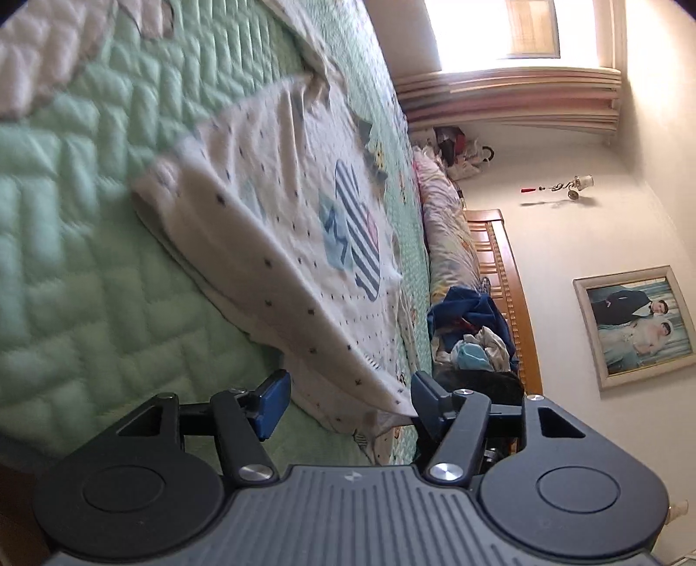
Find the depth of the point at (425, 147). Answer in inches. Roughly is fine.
Somewhere near 87 inches.
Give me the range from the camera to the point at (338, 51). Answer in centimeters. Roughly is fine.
Close to 40 centimeters.
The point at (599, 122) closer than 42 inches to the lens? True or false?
False
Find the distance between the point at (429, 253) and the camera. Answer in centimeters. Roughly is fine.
Estimated at 135 centimeters.
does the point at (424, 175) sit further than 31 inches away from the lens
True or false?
True
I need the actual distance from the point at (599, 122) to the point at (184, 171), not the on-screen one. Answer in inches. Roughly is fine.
About 131 inches apart.
